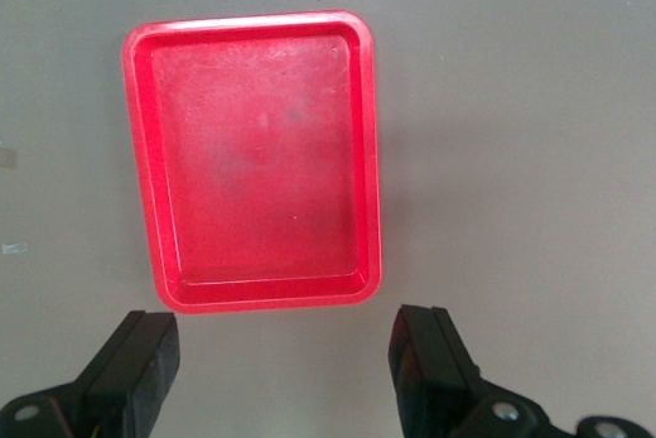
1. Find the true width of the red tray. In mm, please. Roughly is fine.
263 millimetres
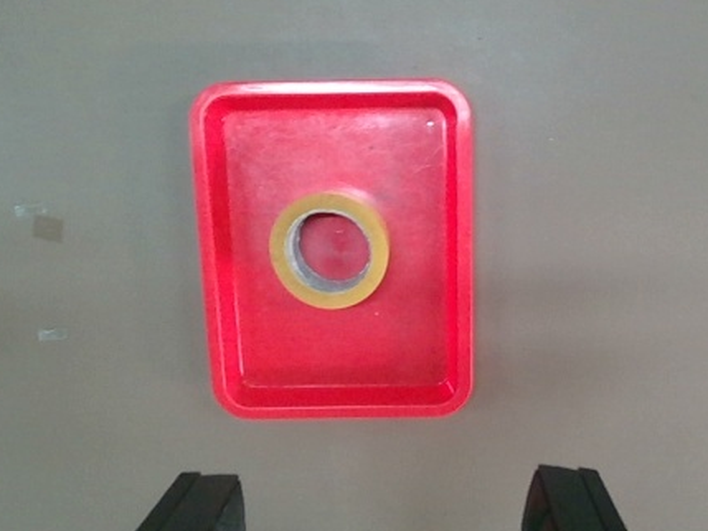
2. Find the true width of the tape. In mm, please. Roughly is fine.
110 millimetres
